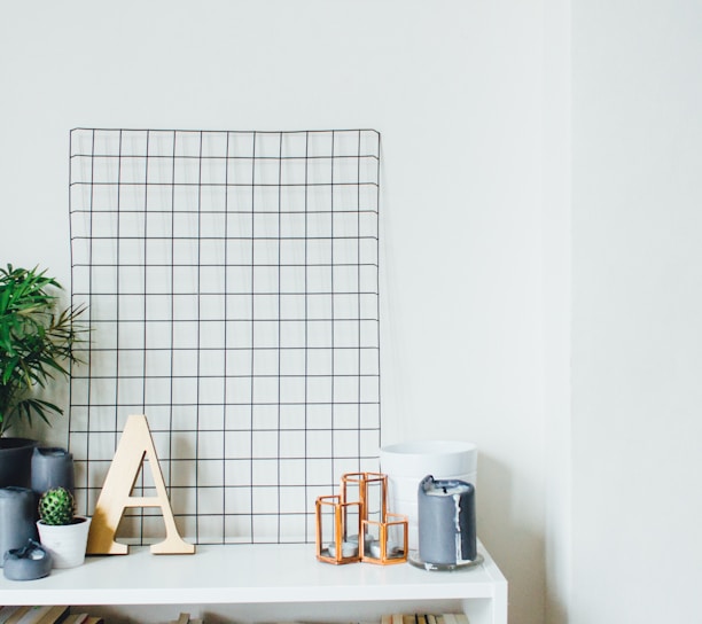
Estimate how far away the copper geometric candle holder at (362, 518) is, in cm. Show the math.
Edges: (314, 522), (408, 522)
Physical size ≈ 18.3 cm
Size in pixels = 408 - 314 = 94 px
Focal length ≈ 800 px
Distance from the camera = focal length × physical size / size in pixels = 800 × 18.3 / 94 = 155.7 cm
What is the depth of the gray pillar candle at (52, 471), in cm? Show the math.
Edges: (39, 446), (39, 496)
Physical size ≈ 9.6 cm
Size in pixels = 496 - 446 = 50 px
Distance from the camera = focal length × physical size / size in pixels = 800 × 9.6 / 50 = 153.6 cm
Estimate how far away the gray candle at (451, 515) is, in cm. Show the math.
Edges: (446, 479), (447, 566)
Physical size ≈ 15.6 cm
Size in pixels = √((447 - 446)² + (566 - 479)²) = 87 px
Distance from the camera = focal length × physical size / size in pixels = 800 × 15.6 / 87 = 143.4 cm
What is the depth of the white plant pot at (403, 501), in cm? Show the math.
Edges: (415, 441), (415, 551)
Physical size ≈ 21.3 cm
Size in pixels = 551 - 441 = 110 px
Distance from the camera = focal length × physical size / size in pixels = 800 × 21.3 / 110 = 154.9 cm
